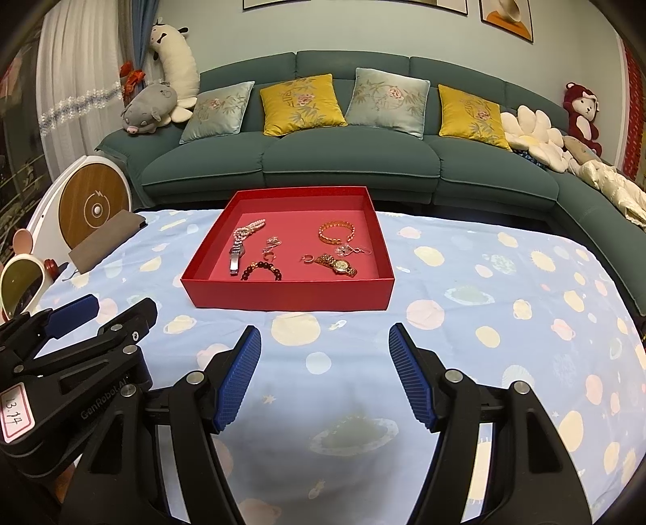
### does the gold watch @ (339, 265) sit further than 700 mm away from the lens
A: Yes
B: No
B

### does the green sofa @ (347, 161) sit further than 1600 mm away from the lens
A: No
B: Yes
A

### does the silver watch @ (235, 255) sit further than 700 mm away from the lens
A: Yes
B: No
B

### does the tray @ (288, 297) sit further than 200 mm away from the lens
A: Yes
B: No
A

